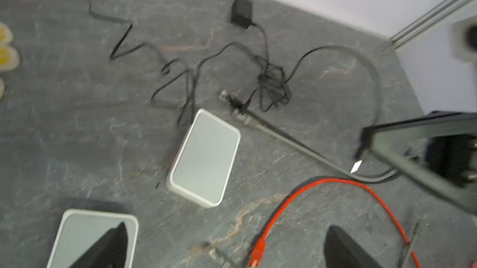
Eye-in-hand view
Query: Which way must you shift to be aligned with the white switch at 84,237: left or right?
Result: For the white switch at 84,237, it's left.
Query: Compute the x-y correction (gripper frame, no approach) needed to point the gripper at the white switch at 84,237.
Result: Move 13.0 cm left and 12.3 cm down.
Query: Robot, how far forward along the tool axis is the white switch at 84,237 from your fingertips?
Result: 9.4 cm forward.
